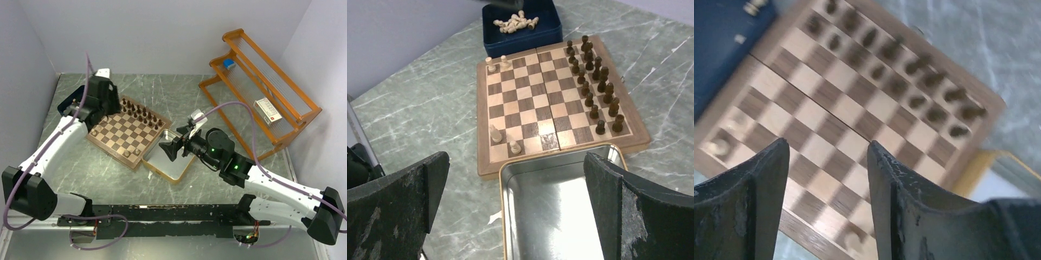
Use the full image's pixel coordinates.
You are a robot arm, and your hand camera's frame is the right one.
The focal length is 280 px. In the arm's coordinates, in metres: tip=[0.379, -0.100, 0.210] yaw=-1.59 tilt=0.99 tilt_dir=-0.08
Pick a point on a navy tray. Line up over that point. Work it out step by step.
Navy tray: pixel (697, 51)
Going straight down, the gripper lands at: (821, 139)
Offset right in the image ≈ -0.155 m
Offset up in the image ≈ 0.107 m
Image right, in the arm's axes = (cos(yaw), sin(yaw)) = (cos(-1.59), sin(-1.59)) = (-0.019, -1.000)
Image up, in the arm's axes = (-sin(yaw), cos(yaw)) = (1.000, -0.019)
Move = offset right × image right + offset up × image up = -0.155 × (-0.019, -1.000) + 0.107 × (1.000, -0.019) = (0.110, 0.153) m
Target = tip + move = (0.379, -0.100) + (0.110, 0.153) = (0.489, 0.053) m
Distance to move = √(0.110² + 0.153²) = 0.188 m
Lined up to begin with (within 0.02 m)? 0.188 ≥ 0.02, so no
